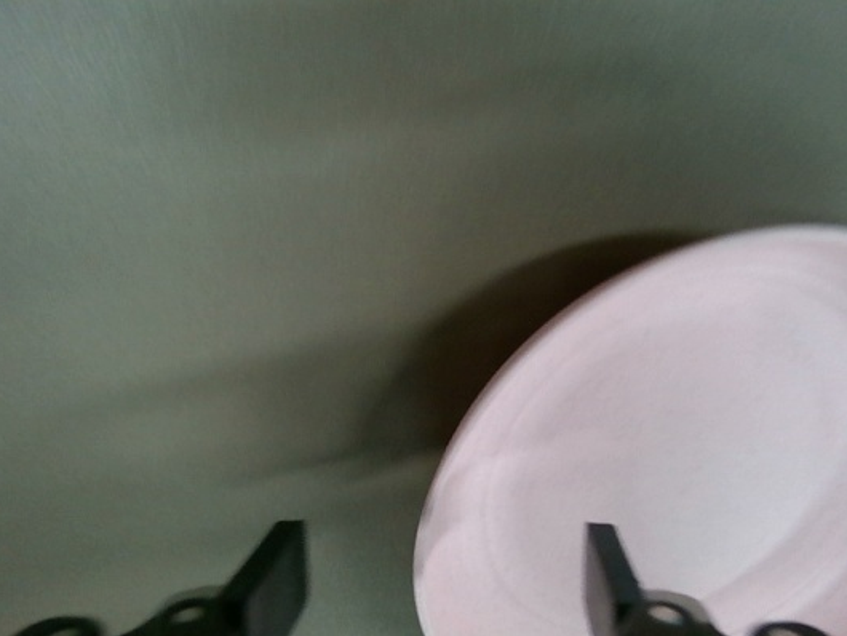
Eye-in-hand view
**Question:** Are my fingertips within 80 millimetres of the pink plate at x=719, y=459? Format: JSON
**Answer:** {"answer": false}

